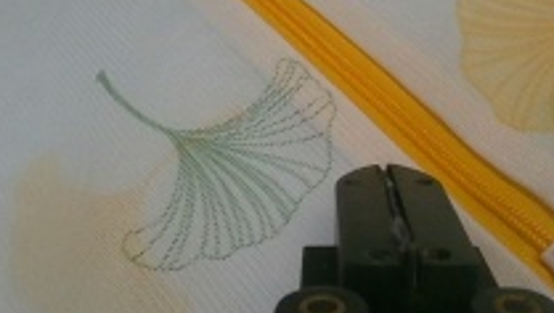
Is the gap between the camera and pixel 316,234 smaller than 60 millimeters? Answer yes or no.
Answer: no
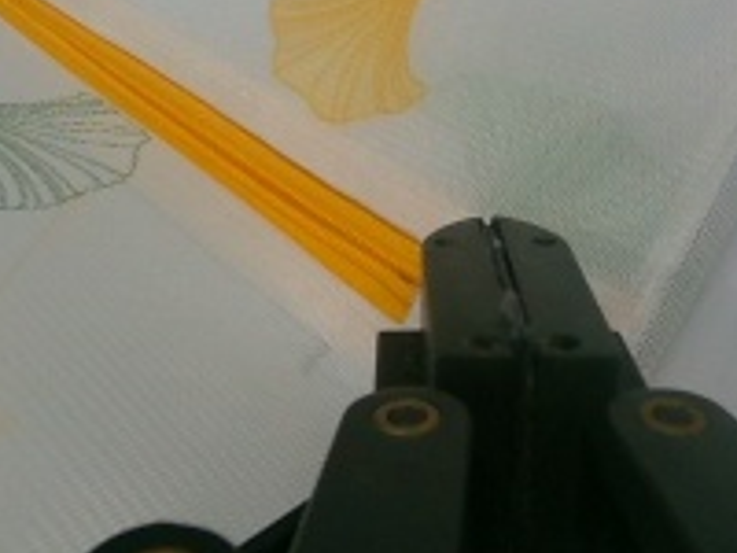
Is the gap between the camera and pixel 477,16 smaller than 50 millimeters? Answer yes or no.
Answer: no
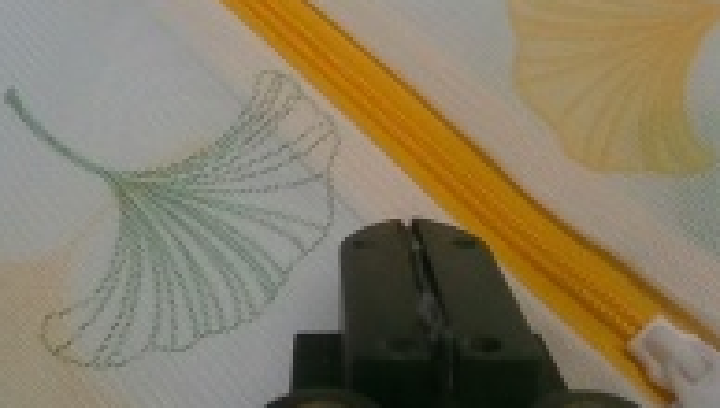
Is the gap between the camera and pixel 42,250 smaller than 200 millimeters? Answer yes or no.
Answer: yes
